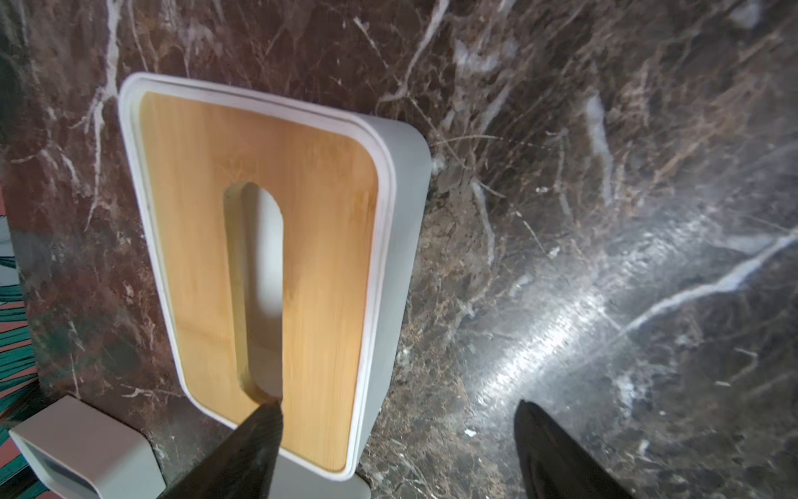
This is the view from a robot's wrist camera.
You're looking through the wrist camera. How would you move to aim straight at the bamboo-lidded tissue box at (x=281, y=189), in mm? 44 mm left and 62 mm up, then it's aligned.
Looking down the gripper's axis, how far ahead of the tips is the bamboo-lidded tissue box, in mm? Still 42 mm.
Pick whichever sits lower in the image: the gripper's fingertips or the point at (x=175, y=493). The point at (x=175, y=493) is lower in the image.
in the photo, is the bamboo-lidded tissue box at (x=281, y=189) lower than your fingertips No.
